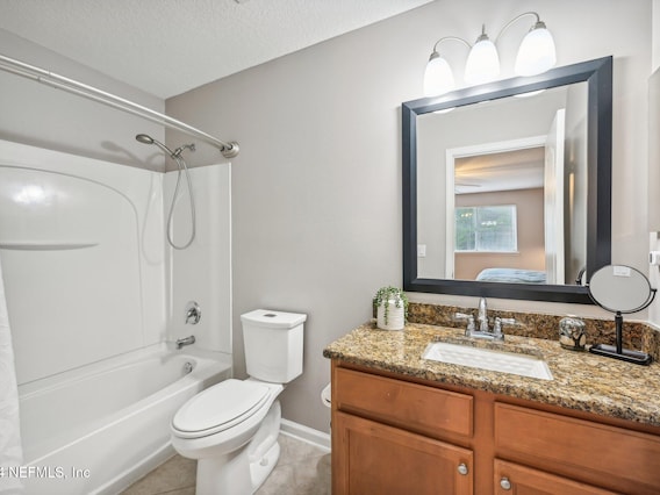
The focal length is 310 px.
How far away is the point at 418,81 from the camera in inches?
60.7

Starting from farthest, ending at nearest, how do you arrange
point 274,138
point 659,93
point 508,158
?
point 274,138 → point 508,158 → point 659,93

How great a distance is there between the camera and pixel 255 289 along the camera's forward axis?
207cm

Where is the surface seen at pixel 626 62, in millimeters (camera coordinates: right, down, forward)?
(1126, -702, 1156)

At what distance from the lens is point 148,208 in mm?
2371

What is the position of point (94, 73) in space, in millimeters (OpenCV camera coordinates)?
(-1587, -1171, 2102)

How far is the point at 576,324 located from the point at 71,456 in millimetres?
2144

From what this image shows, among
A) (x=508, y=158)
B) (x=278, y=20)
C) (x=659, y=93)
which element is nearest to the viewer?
(x=659, y=93)

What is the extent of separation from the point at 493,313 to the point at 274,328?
3.71 ft

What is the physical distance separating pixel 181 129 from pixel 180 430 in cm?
158

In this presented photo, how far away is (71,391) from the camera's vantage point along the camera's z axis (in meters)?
1.84

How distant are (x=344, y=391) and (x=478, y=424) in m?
0.45

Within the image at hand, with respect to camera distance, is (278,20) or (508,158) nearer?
(508,158)

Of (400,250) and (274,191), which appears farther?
(274,191)

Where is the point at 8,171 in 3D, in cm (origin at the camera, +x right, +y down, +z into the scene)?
(-175, -41, 170)

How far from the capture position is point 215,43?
71.3 inches

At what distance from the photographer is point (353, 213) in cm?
173

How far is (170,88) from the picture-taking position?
2.33 metres

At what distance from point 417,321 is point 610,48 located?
4.46ft

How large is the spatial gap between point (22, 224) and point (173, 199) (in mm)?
864

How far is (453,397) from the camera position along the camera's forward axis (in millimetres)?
958

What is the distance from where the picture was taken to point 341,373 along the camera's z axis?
1.16 metres

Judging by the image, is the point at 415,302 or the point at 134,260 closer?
the point at 415,302
